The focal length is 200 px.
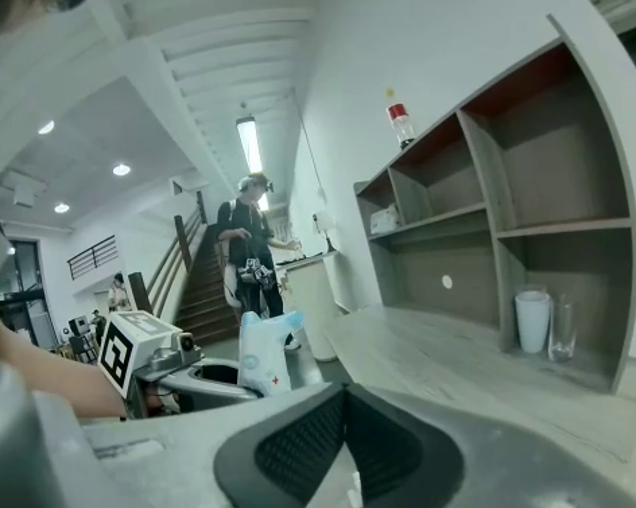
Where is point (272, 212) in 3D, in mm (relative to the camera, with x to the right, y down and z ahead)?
(-959, -890, 4338)

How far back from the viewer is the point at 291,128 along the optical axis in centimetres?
248.9

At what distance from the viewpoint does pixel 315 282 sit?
1.406 metres

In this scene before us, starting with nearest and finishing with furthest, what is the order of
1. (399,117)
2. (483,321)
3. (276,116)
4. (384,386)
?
(384,386)
(483,321)
(399,117)
(276,116)

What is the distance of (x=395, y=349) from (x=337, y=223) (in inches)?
53.28

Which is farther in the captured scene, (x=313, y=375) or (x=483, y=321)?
(x=313, y=375)

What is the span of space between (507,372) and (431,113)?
72.0 cm

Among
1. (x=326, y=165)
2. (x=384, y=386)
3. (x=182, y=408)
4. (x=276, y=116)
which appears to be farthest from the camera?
(x=276, y=116)

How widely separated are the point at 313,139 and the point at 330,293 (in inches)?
56.49

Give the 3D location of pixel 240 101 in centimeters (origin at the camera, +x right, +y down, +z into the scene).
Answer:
(-89.0, -170.2, 201.0)

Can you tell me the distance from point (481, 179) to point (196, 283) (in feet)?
14.666

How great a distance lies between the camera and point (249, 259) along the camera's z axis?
186.2cm

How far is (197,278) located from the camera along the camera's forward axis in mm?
3918

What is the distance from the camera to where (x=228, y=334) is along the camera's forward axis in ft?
8.716

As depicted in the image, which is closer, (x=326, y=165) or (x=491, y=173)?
(x=491, y=173)

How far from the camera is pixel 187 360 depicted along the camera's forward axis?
201 mm

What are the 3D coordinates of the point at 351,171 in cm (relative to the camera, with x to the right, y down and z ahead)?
(19.9, -52.4, 125.0)

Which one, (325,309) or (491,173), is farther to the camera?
(325,309)

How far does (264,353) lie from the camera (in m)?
0.170

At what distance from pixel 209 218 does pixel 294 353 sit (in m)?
4.853

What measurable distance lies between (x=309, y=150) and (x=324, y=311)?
1654mm

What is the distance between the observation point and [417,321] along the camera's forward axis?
65.2cm

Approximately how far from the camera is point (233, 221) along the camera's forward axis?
73.10 inches
